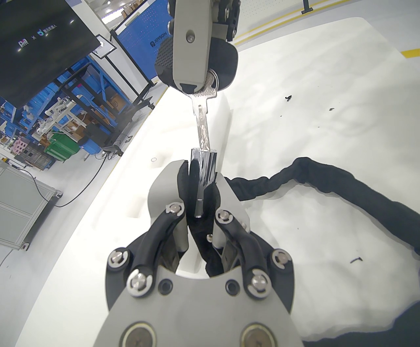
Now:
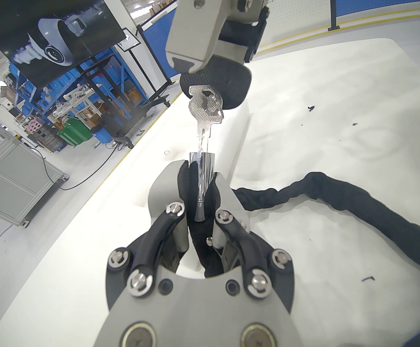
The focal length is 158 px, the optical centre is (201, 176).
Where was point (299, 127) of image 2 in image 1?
[279, 118]
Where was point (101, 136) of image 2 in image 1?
[89, 147]
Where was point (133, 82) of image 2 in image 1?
[114, 88]
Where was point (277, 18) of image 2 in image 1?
[250, 7]
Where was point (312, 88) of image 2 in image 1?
[288, 77]
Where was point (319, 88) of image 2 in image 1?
[295, 77]
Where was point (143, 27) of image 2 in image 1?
[117, 31]
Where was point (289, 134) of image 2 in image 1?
[270, 127]
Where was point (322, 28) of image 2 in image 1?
[296, 12]
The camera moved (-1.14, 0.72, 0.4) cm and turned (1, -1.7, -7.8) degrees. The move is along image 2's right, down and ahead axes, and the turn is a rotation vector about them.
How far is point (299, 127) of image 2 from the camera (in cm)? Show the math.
Match in image 1: (279, 118)
Lens distortion: small
With the camera's turn undone = (279, 118) rotated by (-1, 1.7, 7.8) degrees = (292, 132)
Shift in x = 292 - 299 = -7 px, too small to triangulate
Depth by eye ≈ 24.9 cm
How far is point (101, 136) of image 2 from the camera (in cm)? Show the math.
Match in image 1: (89, 147)
Lens distortion: small
With the camera's turn undone = (89, 147) rotated by (-1, 1.7, 7.8) degrees = (101, 136)
Shift in x = 101 - 101 = 0 px, too small to triangulate
Depth by eye ≈ 263.8 cm
